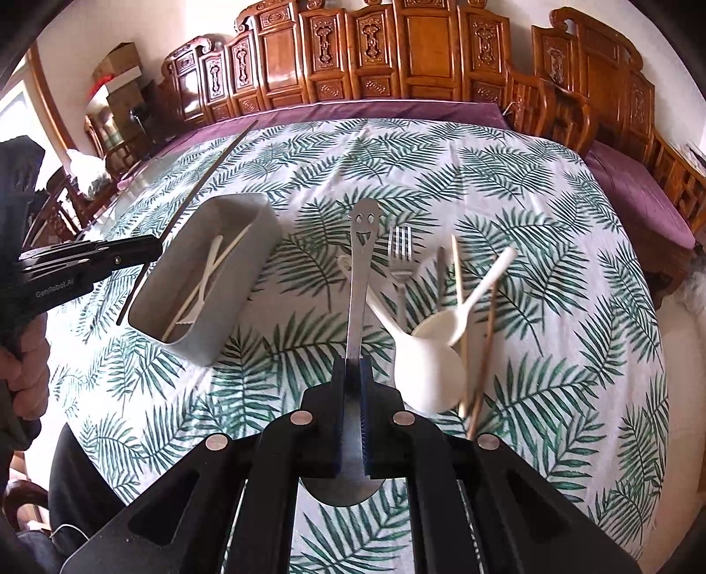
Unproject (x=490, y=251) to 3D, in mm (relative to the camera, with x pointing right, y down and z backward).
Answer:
(155, -52, -272)

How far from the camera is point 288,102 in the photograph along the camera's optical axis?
1090 mm

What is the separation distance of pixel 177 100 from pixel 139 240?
6.317 feet

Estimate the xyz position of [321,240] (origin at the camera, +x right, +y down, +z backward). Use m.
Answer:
(-0.035, -0.068, -0.316)

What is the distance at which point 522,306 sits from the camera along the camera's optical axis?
0.23 m

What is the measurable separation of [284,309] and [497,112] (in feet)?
3.47

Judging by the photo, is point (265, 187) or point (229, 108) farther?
point (229, 108)

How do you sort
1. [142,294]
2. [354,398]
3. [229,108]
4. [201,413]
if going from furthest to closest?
[229,108], [142,294], [201,413], [354,398]

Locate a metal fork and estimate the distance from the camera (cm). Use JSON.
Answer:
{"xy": [400, 256], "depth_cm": 28.3}

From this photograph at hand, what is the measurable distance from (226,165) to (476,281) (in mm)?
553

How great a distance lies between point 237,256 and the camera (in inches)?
10.01

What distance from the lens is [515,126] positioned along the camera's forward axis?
0.67m

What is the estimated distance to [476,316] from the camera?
23.2cm

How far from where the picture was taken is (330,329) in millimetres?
249

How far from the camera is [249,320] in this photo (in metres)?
0.27

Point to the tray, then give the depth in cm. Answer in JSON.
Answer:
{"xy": [199, 340], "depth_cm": 21.8}

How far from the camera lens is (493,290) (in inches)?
9.48

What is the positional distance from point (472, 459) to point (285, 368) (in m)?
0.20

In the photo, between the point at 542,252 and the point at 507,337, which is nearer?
the point at 507,337
